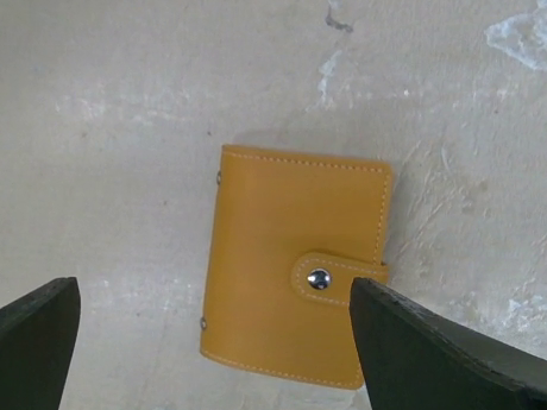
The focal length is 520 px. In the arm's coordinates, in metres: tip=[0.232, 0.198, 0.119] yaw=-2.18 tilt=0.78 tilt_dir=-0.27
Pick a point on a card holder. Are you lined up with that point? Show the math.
Card holder: pixel (295, 264)
Where the gripper would land if lowered vertically: (276, 247)
Error right in the picture ≈ 0.009 m
Error up in the picture ≈ -0.006 m
Picture right, in the arm's axes = (cos(yaw), sin(yaw)) = (cos(-2.18), sin(-2.18)) = (-0.572, -0.820)
Picture up, in the arm's axes = (-sin(yaw), cos(yaw)) = (0.820, -0.572)
Move = error right × picture right + error up × picture up = 0.009 × (-0.572, -0.820) + (-0.006) × (0.820, -0.572) = (-0.010, -0.004) m
New position = tip + move = (0.232, 0.198) + (-0.010, -0.004) = (0.222, 0.194) m
Distance to move = √((-0.010)² + (-0.004)²) = 0.011 m
Lined up (within 0.02 m)? 0.011 < 0.02, so yes
